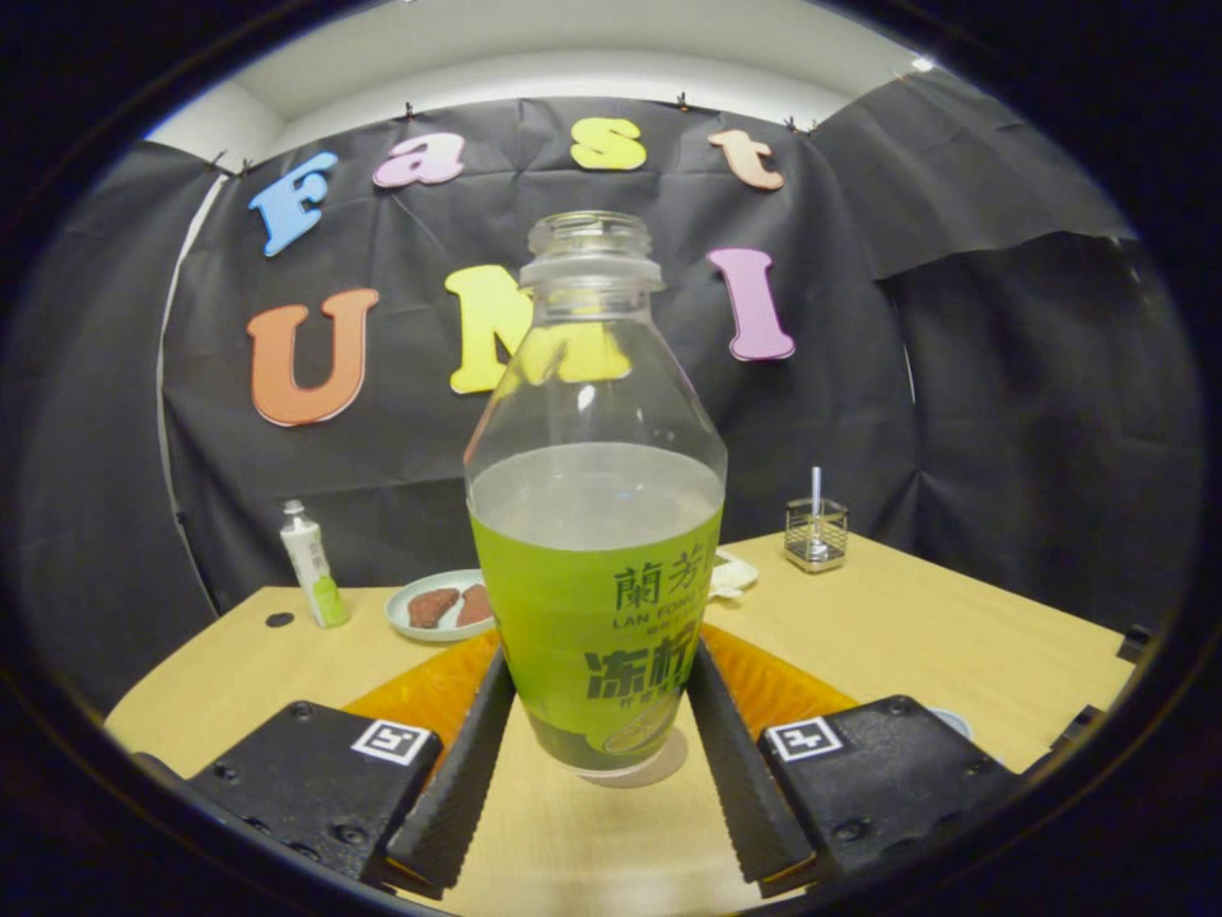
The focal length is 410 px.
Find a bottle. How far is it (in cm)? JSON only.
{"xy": [595, 462], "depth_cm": 7.6}
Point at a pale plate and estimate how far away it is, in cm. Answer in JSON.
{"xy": [458, 577], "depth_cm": 58.3}
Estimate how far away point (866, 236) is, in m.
0.76
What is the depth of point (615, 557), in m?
0.07
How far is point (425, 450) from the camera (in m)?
0.66
